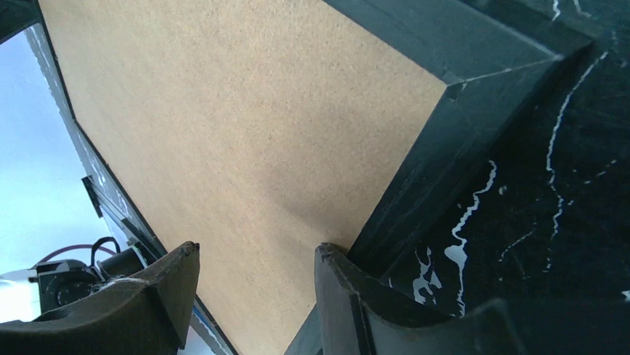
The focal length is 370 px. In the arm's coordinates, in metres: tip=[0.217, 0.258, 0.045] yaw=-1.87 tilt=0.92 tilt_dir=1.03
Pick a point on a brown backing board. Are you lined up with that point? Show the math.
Brown backing board: at (253, 110)
Where the gripper would land if it went straight down: (304, 221)
Error right in the picture ≈ -0.035 m
Error up in the picture ≈ 0.041 m
Picture right, in the arm's axes = (cos(yaw), sin(yaw)) = (cos(-1.87), sin(-1.87)) = (-0.295, -0.956)
Picture up, in the arm's axes = (-sin(yaw), cos(yaw)) = (0.956, -0.295)
Move = error right × picture right + error up × picture up = -0.035 × (-0.295, -0.956) + 0.041 × (0.956, -0.295) = (0.050, 0.021) m
New position = tip + move = (0.217, 0.258) + (0.050, 0.021) = (0.267, 0.279) m
Length of the move = √(0.050² + 0.021²) = 0.054 m
Lined up (within 0.02 m)? 0.054 ≥ 0.02, so no
